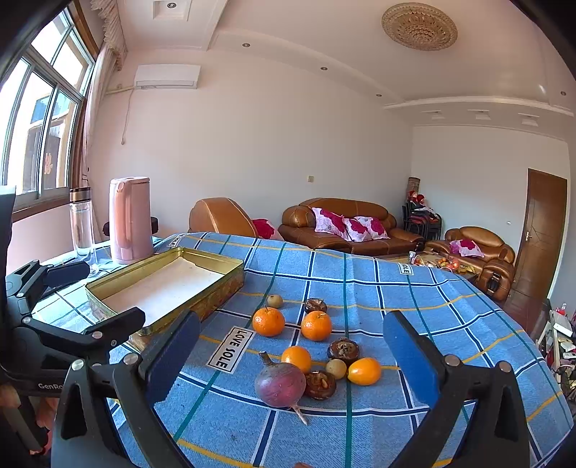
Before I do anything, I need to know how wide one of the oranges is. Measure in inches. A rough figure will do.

Approximately 2 inches.

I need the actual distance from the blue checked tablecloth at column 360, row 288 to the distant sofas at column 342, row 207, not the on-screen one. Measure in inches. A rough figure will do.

Approximately 109 inches.

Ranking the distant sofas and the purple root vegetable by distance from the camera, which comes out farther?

The distant sofas.

